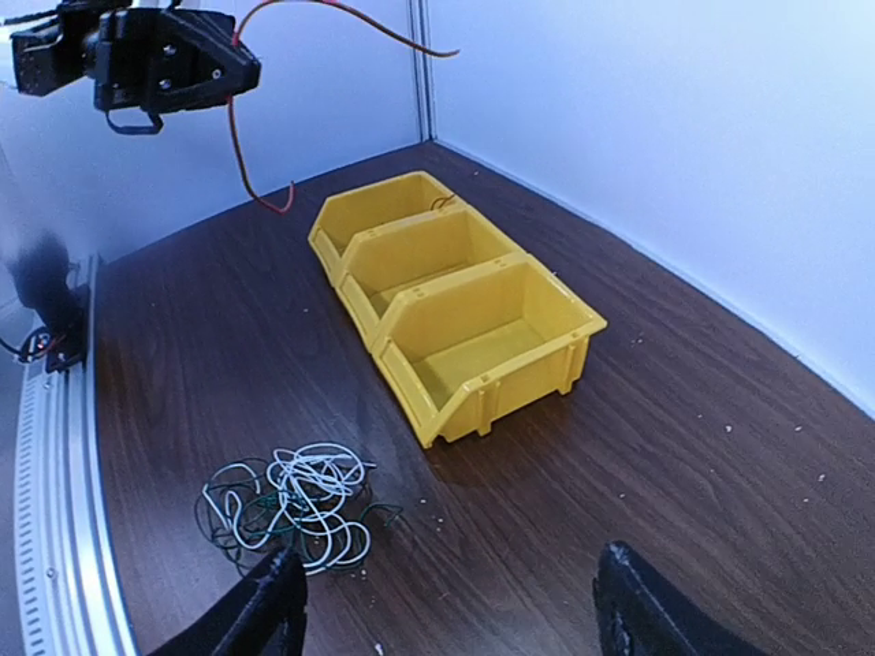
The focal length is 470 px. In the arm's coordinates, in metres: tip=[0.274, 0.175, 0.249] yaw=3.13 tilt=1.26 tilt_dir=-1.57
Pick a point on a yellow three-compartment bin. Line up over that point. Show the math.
Yellow three-compartment bin: at (472, 331)
Spot straight below the gripper: below the image
Error right in the image ≈ 0.017 m
Error up in the image ≈ 0.317 m
Image right, in the arm's axes = (cos(yaw), sin(yaw)) = (cos(3.13), sin(3.13)) = (-1.000, 0.012)
Image up, in the arm's axes = (-sin(yaw), cos(yaw)) = (-0.012, -1.000)
Move = error right · image right + error up · image up = 0.017 · (-1.000, 0.012) + 0.317 · (-0.012, -1.000) = (-0.021, -0.317) m
Goal = tip + move = (0.274, 0.175) + (-0.021, -0.317) = (0.253, -0.142) m
Distance to move = √((-0.021)² + (-0.317)²) = 0.318 m
Lined up before the move (within 0.02 m)? 0.318 ≥ 0.02, so no
